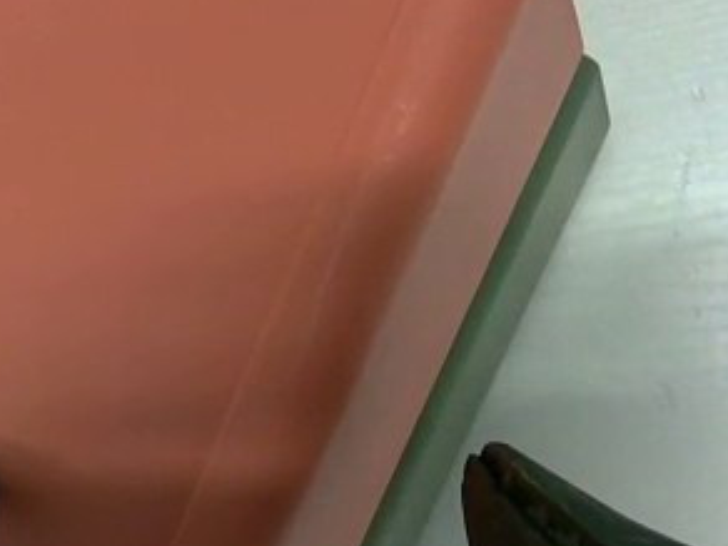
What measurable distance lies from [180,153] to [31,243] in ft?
0.094

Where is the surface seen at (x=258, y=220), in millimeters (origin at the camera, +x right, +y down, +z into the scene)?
(-15, -7, 135)

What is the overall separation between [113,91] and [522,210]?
0.088 m

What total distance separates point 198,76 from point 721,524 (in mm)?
179

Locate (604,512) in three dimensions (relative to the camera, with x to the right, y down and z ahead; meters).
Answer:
(0.027, 0.027, 0.115)

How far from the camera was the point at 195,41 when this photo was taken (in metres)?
0.139

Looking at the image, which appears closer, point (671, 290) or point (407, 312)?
point (407, 312)

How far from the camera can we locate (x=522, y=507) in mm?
123

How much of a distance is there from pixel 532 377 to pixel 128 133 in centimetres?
15.1

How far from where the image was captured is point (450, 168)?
133mm

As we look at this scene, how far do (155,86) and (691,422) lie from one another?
6.64 inches

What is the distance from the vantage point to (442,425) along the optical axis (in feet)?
0.708

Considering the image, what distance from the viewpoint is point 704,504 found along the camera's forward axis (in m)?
0.249

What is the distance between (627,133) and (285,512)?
0.529 feet

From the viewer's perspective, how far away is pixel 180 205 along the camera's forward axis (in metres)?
0.139

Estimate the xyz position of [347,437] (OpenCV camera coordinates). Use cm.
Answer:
(-0.3, 2.4, 14.4)

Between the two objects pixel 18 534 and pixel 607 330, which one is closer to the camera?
pixel 18 534

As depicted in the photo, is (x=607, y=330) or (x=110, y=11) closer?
(x=110, y=11)

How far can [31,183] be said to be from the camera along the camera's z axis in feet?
0.481

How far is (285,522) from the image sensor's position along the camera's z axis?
0.136m

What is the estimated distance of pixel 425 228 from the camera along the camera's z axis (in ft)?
0.437
